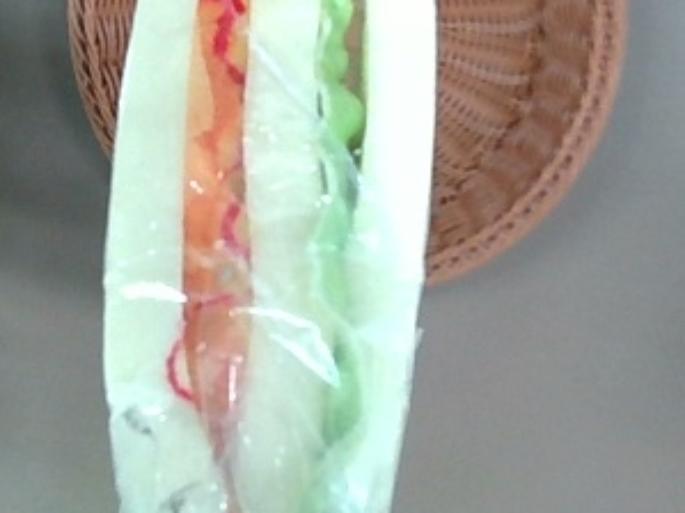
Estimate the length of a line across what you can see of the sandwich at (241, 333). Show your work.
Real size ≈ 4.1 cm
Endpoints: (104, 327), (415, 341)
Size in pixels = √((415 - 104)² + (341 - 327)²) = 311 px
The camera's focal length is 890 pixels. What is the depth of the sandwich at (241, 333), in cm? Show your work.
Distance = focal length × real size / size in pixels = 890 × 4.1 / 311 = 11.7 cm
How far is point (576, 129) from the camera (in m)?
0.46
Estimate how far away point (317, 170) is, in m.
0.12
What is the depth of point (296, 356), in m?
0.11
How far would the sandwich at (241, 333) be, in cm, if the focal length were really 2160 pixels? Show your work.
Distance = focal length × real size / size in pixels = 2160 × 4.1 / 311 = 28.5 cm
